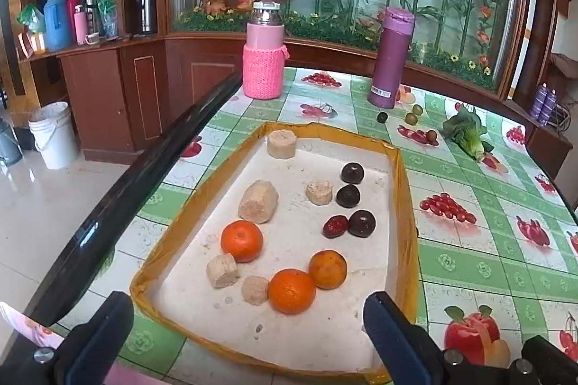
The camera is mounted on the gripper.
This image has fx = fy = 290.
The orange at <292, 287> measures four centimetres across.
Out of the orange at <292, 287> and the white bucket, the one further from the camera is the white bucket.
